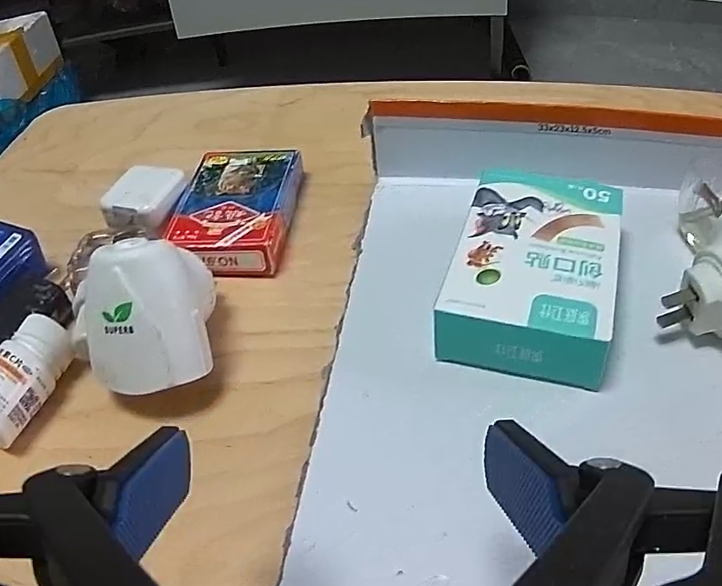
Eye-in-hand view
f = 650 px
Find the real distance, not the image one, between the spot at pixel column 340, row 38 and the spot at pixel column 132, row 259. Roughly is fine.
131 centimetres
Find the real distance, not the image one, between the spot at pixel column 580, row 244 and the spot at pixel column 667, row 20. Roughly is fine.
153 centimetres
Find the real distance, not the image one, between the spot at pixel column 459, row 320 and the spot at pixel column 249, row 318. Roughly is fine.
10 centimetres
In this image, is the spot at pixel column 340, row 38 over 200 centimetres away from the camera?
no
